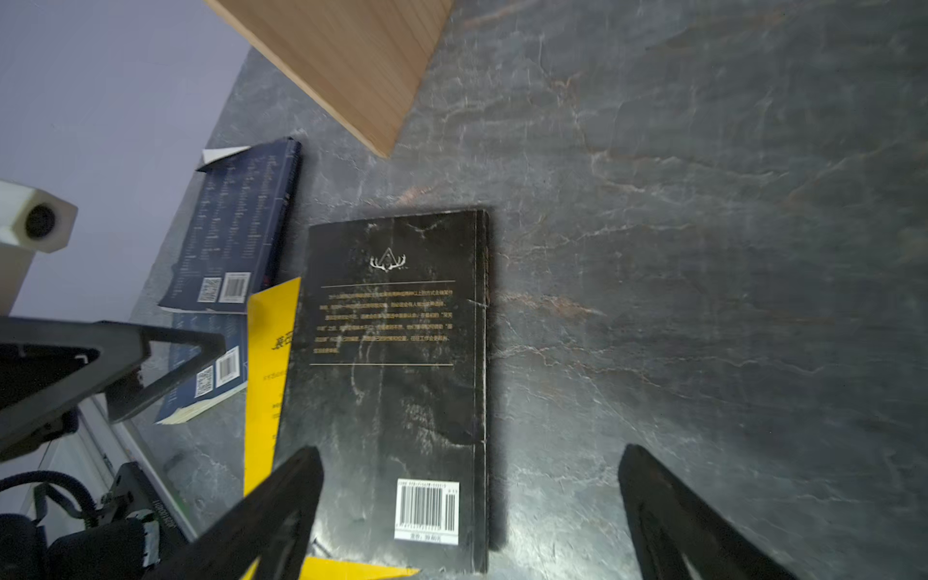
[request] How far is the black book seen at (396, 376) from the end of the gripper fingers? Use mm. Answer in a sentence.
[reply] The Euclidean distance from the gripper fingertips to the black book seen at (396, 376) is 133 mm.
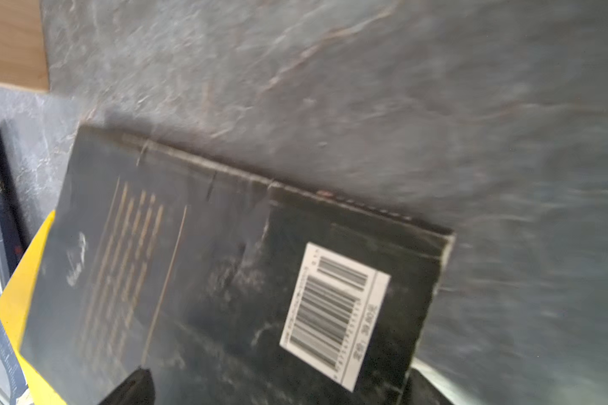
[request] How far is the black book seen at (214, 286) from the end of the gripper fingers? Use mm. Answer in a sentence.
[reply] The Euclidean distance from the gripper fingertips to the black book seen at (214, 286) is 46 mm.
